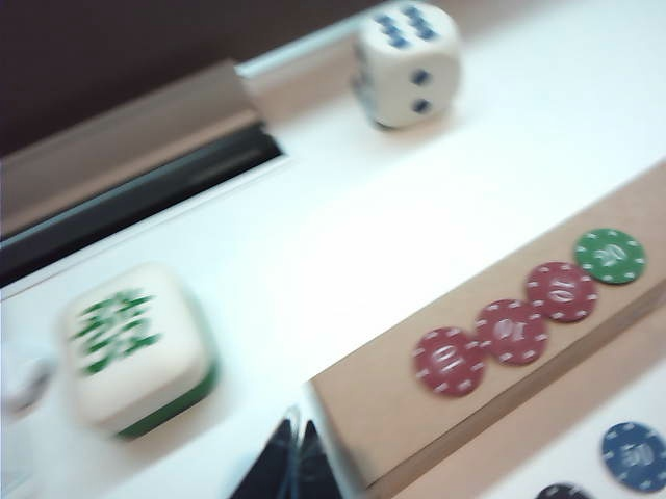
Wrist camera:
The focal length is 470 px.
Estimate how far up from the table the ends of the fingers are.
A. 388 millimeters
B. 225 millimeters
B
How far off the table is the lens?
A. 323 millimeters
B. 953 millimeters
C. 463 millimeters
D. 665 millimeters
A
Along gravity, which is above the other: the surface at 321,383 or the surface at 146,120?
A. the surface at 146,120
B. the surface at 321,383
B
